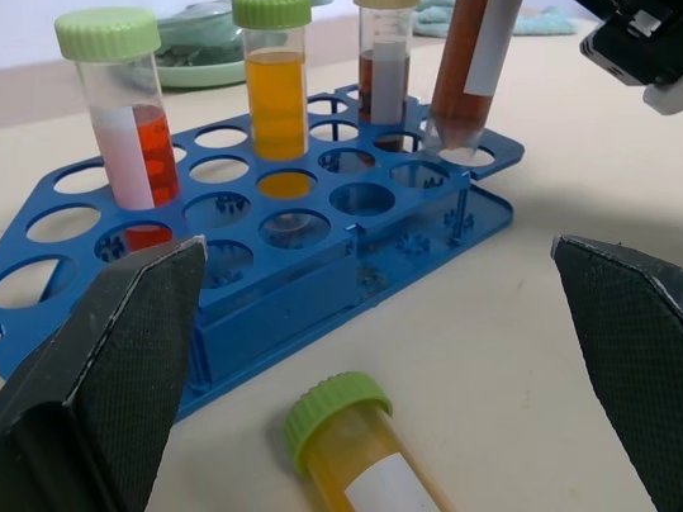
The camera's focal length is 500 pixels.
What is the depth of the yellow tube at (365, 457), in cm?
14.3
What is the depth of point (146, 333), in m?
0.07
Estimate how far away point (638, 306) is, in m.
0.07
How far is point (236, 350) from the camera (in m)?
0.18
